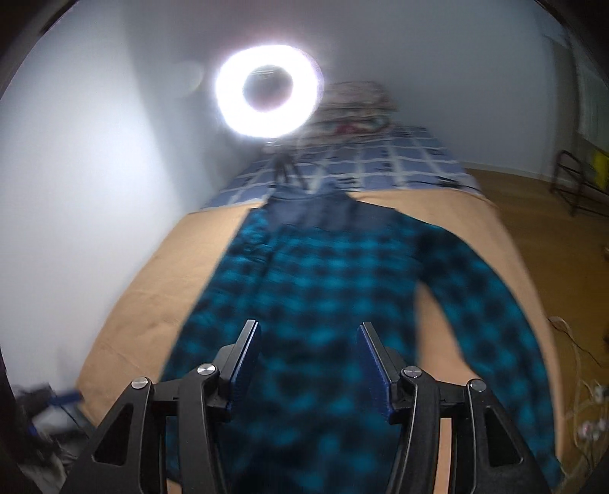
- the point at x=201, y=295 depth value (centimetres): 40.2
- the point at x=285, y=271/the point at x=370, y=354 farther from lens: point at x=285, y=271
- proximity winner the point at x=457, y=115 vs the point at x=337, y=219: point at x=337, y=219
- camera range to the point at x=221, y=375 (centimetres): 7.4
